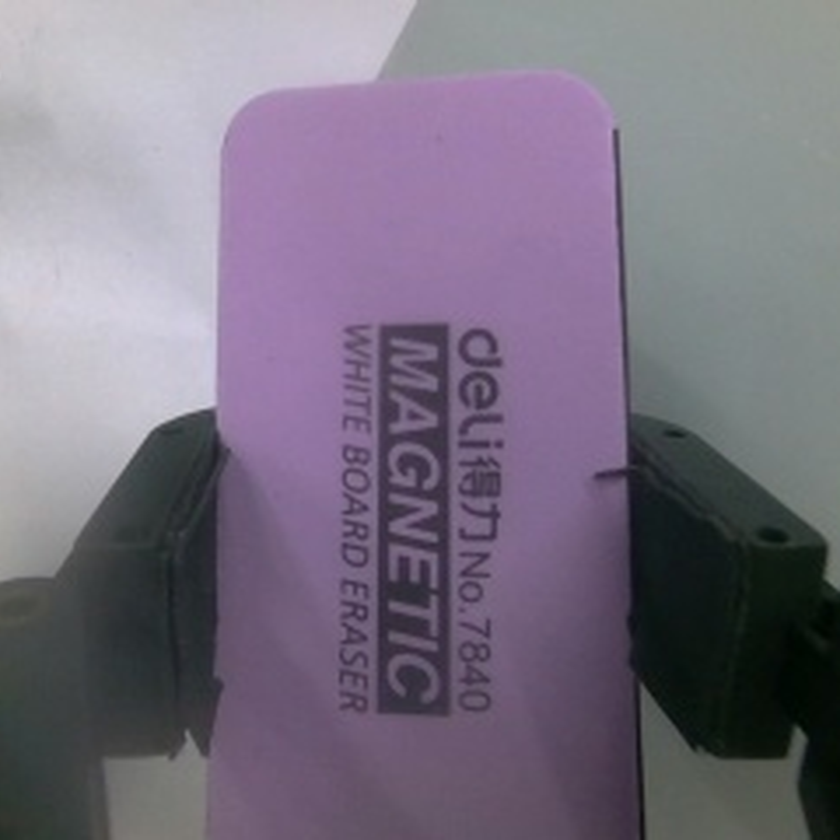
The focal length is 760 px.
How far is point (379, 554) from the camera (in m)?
0.078
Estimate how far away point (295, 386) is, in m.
0.081
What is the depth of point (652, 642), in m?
0.076
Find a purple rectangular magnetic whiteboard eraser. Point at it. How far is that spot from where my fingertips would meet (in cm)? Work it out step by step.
Where the fingertips would meet: at (405, 463), depth ≈ 11.2 cm
Purple rectangular magnetic whiteboard eraser: at (425, 708), depth ≈ 7.6 cm
Forward = object depth − fingertip depth = 7.6 − 11.2 = -3.6 cm
Right of the fingertips ≈ -0.1 cm
Down from the fingertips ≈ 2.2 cm
Total distance = √(forward² + right² + down²) = √((-3.6)² + (-0.1)² + 2.2²) = 4.2 cm
